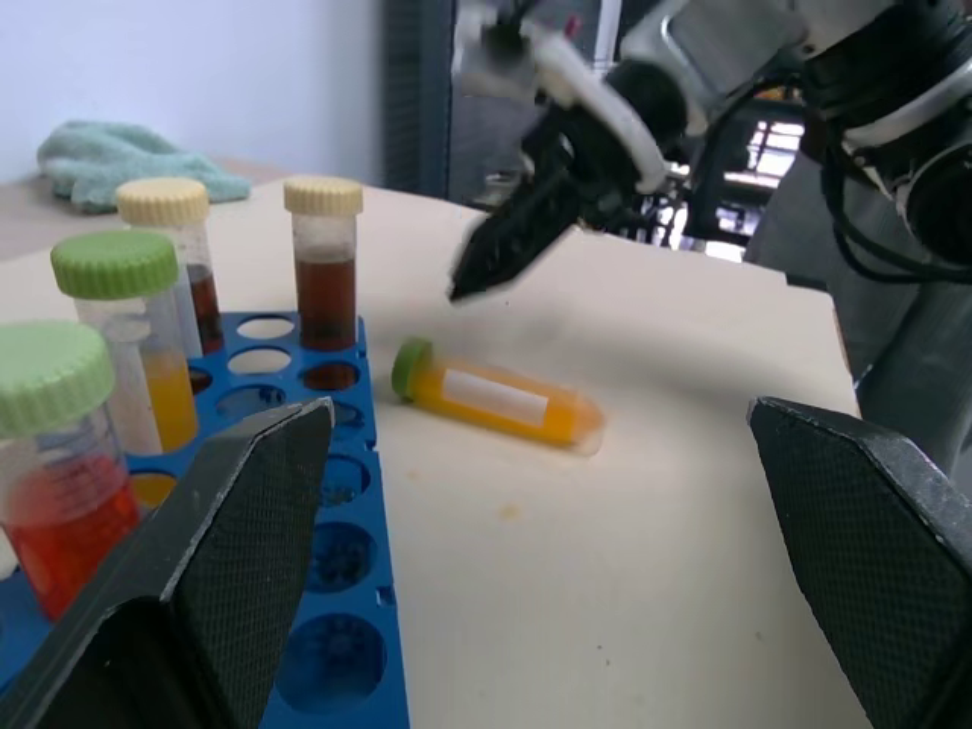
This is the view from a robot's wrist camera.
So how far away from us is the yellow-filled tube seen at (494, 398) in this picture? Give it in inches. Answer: 12.3
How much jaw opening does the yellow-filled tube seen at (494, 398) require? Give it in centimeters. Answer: 3.1
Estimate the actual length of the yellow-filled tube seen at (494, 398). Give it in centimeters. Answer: 11.3
